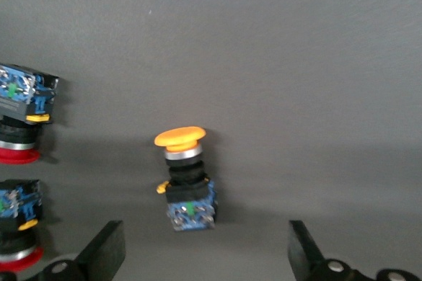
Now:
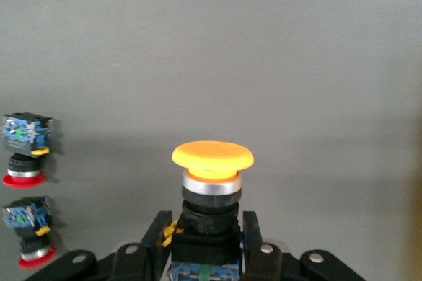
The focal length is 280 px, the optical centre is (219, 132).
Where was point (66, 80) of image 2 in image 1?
[83, 28]
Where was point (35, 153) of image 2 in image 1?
[31, 119]
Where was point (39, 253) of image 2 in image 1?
[19, 255]
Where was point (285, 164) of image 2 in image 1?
[360, 162]
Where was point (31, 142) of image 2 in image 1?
[28, 102]
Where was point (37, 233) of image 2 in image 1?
[20, 227]
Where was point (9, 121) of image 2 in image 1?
[1, 72]
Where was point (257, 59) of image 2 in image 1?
[340, 19]
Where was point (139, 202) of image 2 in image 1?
[159, 198]
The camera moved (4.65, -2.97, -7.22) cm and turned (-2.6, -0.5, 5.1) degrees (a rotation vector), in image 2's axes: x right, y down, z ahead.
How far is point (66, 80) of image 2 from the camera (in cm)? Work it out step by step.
Match in image 1: (83, 28)
Lens distortion: small
Corrected for the turn = (83, 28) rotated by (2.6, 0.5, -5.1) degrees = (74, 26)
Disparity in y = 26 - 80 = -54 px
Pixels from centre = 26 - 132 = -106 px
Depth = (focal length * move down - pixels from centre * move ahead) / disparity = (280 * (-2.97) - (-106) * (-7.22)) / (-54) = (-831.6 - 765.32) / (-54) = -1596.92 / (-54) = 29.6 cm
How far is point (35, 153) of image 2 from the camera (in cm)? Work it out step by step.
Match in image 1: (31, 119)
Lens distortion: small
Corrected for the turn = (31, 119) rotated by (2.6, 0.5, -5.1) degrees = (33, 123)
Disparity in y = 123 - 153 = -30 px
Pixels from centre = 123 - 132 = -9 px
Depth = (focal length * move down - pixels from centre * move ahead) / disparity = (280 * (-2.97) - (-9) * (-7.22)) / (-30) = (-831.6 - 64.98) / (-30) = -896.58 / (-30) = 29.9 cm
